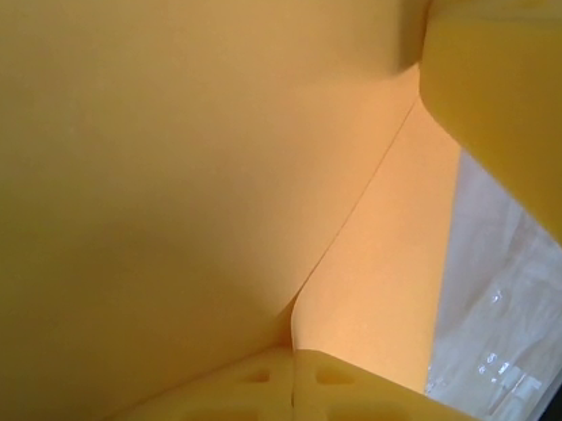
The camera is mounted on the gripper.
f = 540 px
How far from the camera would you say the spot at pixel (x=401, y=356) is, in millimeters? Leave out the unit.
133

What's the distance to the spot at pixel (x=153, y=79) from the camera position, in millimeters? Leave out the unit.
56

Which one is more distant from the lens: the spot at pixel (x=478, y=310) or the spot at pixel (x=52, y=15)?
spot at pixel (x=478, y=310)

